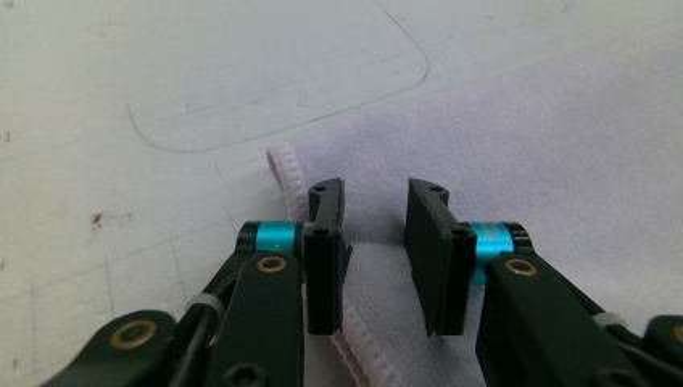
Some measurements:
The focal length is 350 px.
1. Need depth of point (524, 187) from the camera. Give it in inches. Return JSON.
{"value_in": 5.0}
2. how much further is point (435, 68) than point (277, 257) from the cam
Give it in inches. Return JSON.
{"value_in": 4.2}
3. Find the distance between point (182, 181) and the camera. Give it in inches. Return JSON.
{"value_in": 5.0}
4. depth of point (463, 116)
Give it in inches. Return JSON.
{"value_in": 5.7}
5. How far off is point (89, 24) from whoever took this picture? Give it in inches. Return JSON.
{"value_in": 7.0}
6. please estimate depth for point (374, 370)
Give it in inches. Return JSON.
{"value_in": 3.0}
